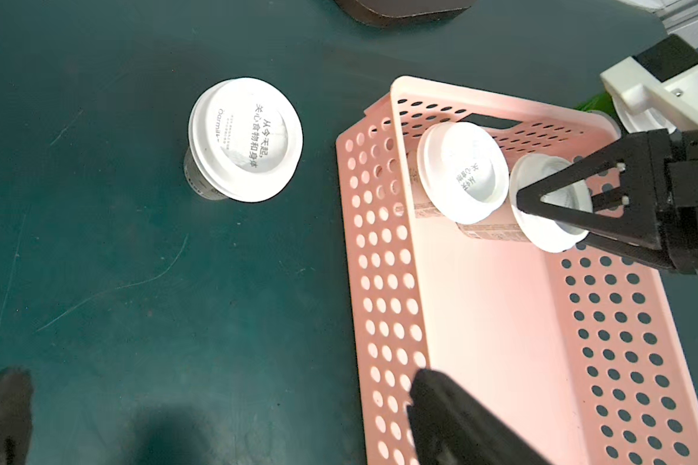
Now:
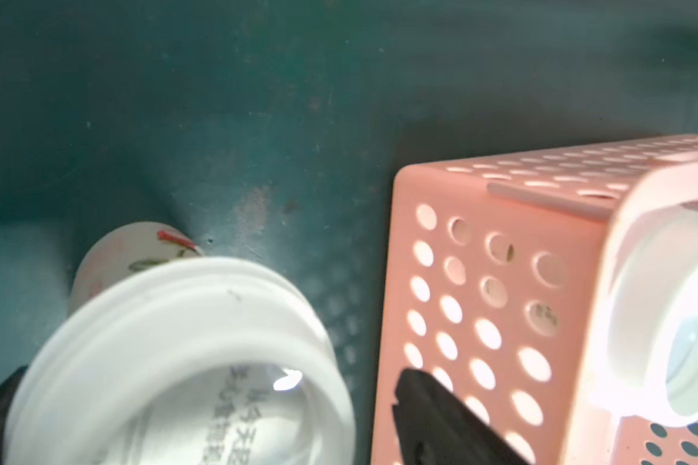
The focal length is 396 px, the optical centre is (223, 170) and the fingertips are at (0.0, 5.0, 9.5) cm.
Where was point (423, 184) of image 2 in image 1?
[345, 133]
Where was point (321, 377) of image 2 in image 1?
[288, 120]
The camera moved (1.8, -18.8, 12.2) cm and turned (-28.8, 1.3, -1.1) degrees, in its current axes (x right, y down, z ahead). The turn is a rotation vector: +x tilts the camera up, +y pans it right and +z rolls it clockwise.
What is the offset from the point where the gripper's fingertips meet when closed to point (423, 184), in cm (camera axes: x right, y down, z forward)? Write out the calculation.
In image 1: (345, 133)
Lens distortion: small
Without the rotation = (345, 133) rotated by (28.8, -1.3, 1.1) degrees = (361, -94)
Disparity in y = -94 - 184 = -278 px
Pixels from centre = -94 - 170 = -264 px
Depth = (focal length * move down - pixels from centre * move ahead) / disparity = (396 * (-18.8) - (-264) * 12.2) / (-278) = (-7444.8 - (-3220.8)) / (-278) = -4224 / (-278) = 15.2 cm
Right of the camera = (x - centre x) * depth / focal length = (423 - 223) * 15.2 / 396 = 7.7 cm
Down from the camera = (y - centre y) * depth / focal length = (184 - 170) * 15.2 / 396 = 0.5 cm
From the fingertips = (right, down, depth) - fingertips = (7.7, 0.5, 15.2) - (0.0, 5.0, 9.5) = (7.7, -4.5, 5.7) cm
Between the fingers? no
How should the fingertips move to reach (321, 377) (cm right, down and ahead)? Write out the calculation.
In image 1: (288, 120)
Lens distortion: small
Without the rotation = (288, 120) rotated by (28.8, -1.3, 1.1) degrees = (296, -115)
Disparity in y = -115 - 377 = -492 px
Pixels from centre = -115 - 170 = -285 px
Depth = (focal length * move down - pixels from centre * move ahead) / disparity = (396 * (-18.8) - (-285) * 12.2) / (-492) = (-7444.8 - (-3477)) / (-492) = -3967.8 / (-492) = 8.1 cm
Right of the camera ≈ 2.0 cm
Down from the camera ≈ 4.0 cm
From the fingertips = (right, down, depth) - fingertips = (2.0, 4.0, 8.1) - (0.0, 5.0, 9.5) = (2.0, -1.0, -1.4) cm
Between the fingers? maybe
